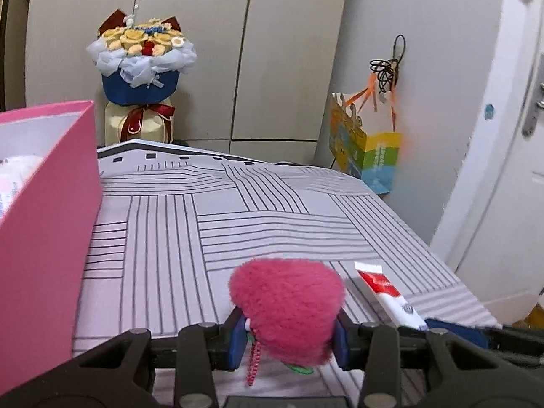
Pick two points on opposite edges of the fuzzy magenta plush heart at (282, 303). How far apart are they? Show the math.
True size ≈ 4.7 cm
Edges: (269, 354), (295, 258)
Size in the image = √((295 - 269)² + (354 - 258)²) = 99 px
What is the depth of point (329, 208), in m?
0.390
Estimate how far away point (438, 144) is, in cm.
64.7
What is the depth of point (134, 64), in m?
0.545
